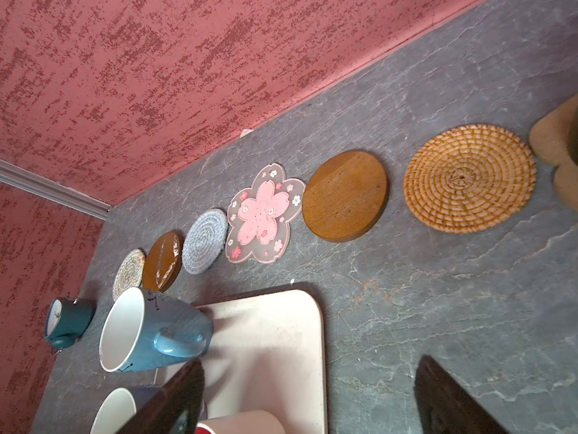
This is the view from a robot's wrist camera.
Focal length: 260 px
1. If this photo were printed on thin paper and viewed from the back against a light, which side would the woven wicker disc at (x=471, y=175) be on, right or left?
left
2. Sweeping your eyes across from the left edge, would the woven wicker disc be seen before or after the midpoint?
after
